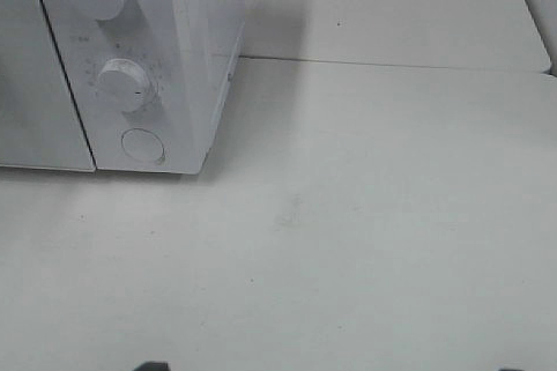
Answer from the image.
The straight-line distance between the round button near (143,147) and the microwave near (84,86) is 6.6 cm.
